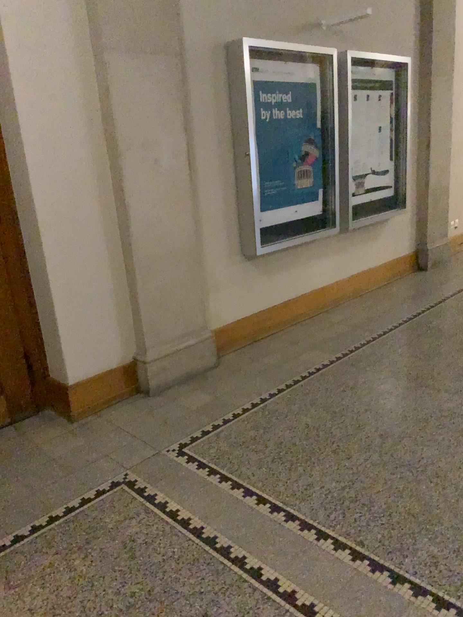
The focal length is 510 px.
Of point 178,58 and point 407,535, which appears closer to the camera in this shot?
point 407,535

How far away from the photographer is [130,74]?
114 inches

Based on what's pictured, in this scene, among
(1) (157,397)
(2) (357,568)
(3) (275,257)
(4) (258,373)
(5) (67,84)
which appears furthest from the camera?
(3) (275,257)

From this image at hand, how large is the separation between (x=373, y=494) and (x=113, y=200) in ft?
7.08

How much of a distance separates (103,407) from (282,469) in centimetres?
131

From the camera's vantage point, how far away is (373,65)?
4738mm

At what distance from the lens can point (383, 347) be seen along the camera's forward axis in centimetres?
379

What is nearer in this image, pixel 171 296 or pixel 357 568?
pixel 357 568

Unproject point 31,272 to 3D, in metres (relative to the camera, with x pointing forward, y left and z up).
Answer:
(3.02, 1.18, 0.17)

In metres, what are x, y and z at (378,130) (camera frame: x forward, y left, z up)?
(4.94, -1.43, 1.66)

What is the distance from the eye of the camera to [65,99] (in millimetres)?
2785

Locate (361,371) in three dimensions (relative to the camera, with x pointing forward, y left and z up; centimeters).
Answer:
(342, -88, -47)

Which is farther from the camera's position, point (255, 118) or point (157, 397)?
point (255, 118)

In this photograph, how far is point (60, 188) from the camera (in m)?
2.84

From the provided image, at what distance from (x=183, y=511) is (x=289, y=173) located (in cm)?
277

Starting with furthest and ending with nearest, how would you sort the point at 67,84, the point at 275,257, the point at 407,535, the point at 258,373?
1. the point at 275,257
2. the point at 258,373
3. the point at 67,84
4. the point at 407,535

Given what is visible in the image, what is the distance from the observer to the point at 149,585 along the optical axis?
72.7 inches

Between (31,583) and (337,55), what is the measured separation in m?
4.20

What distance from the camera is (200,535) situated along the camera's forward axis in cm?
206

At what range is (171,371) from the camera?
344 centimetres

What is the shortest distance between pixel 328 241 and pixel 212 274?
4.59ft

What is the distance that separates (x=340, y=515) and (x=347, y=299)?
300 centimetres

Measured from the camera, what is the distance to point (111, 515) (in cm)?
222
